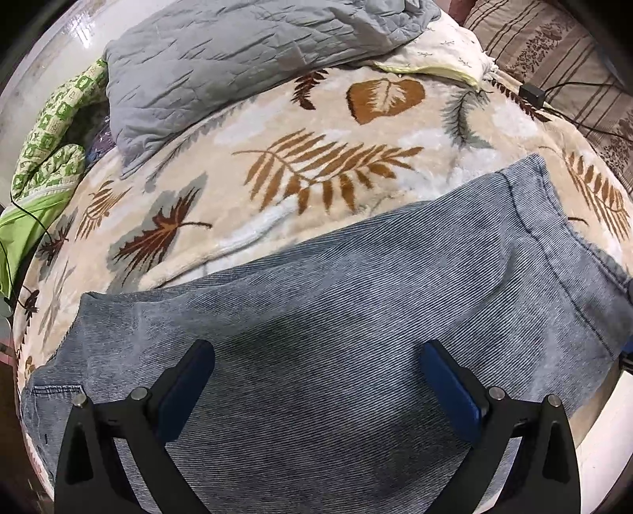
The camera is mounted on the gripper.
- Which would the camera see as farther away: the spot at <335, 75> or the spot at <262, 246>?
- The spot at <335, 75> is the farther one.
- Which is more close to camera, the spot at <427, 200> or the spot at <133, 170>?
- Should be the spot at <427, 200>.
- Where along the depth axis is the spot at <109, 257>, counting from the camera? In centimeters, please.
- The spot at <109, 257> sits about 20.7 cm away.
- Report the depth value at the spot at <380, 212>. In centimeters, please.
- 15.2 cm from the camera.
